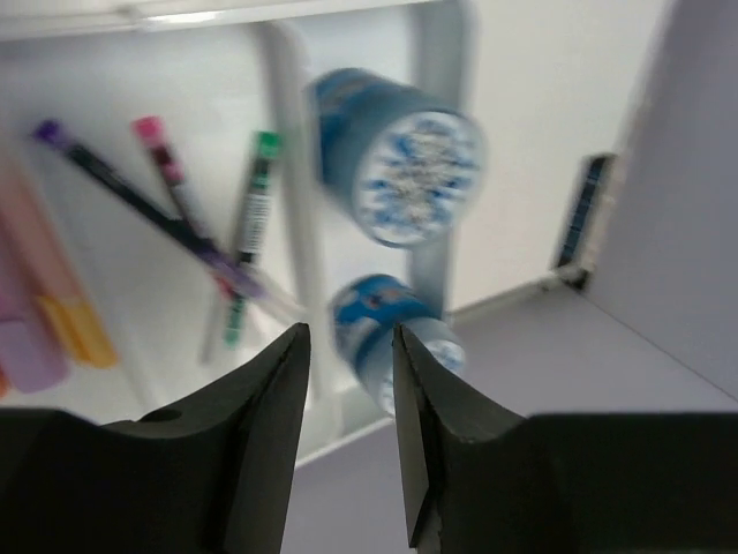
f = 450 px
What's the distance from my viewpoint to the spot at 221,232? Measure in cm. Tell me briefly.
Estimated at 23.2 centimetres.
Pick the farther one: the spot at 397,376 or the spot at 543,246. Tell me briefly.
The spot at 543,246 sits farther back.
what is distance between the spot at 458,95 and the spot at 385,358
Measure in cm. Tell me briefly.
My estimate is 14.2 centimetres.
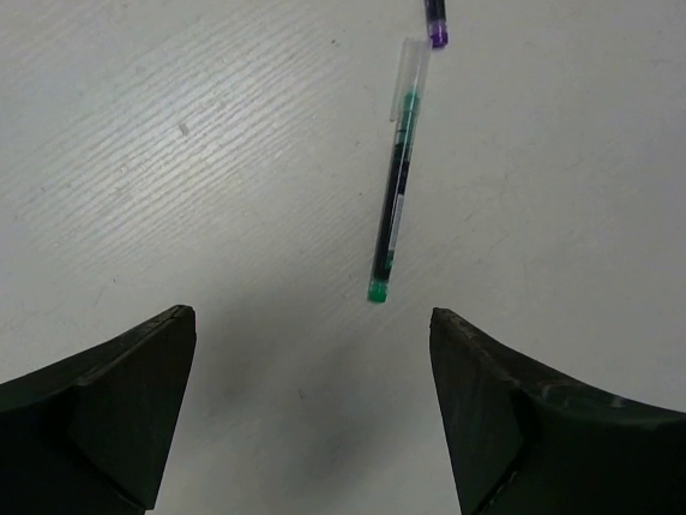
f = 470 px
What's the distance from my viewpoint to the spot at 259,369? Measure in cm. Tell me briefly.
Estimated at 24.9 centimetres.
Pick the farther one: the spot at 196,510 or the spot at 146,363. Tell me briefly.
The spot at 196,510 sits farther back.
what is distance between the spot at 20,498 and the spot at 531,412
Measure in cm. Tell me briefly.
My estimate is 7.8 centimetres.
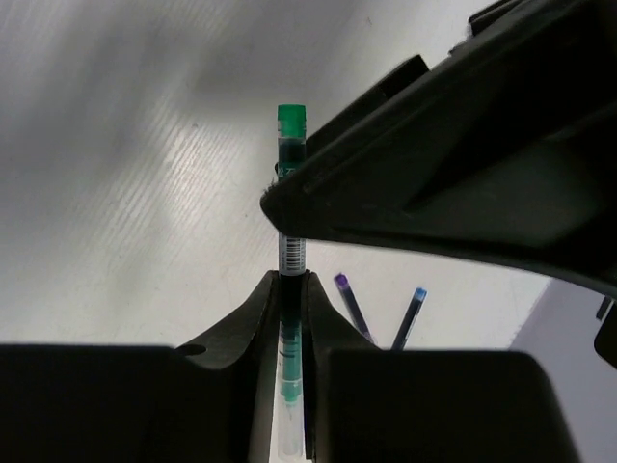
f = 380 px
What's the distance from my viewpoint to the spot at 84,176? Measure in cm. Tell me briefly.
Estimated at 21.2 centimetres.
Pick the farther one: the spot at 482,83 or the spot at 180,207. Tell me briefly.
The spot at 180,207 sits farther back.
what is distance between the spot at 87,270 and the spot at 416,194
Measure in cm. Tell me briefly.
My estimate is 21.8 centimetres.
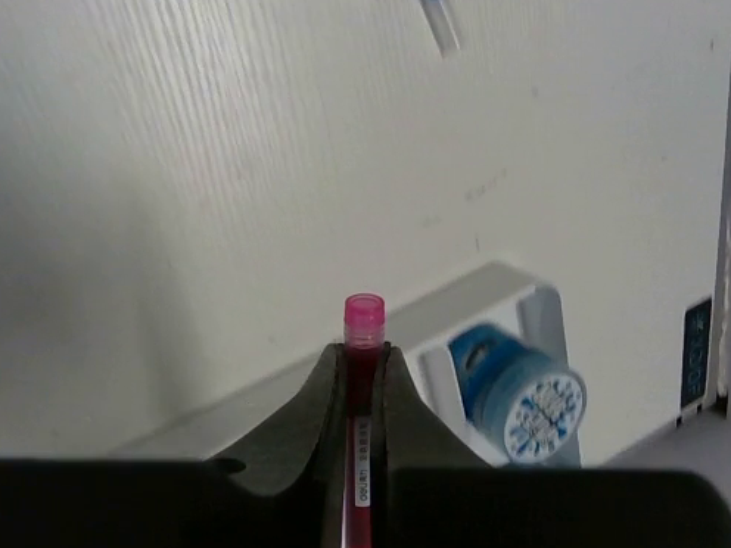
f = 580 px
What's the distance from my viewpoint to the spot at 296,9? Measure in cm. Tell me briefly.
Estimated at 27.7 centimetres.
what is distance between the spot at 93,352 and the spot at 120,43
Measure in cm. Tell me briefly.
My estimate is 14.3 centimetres.
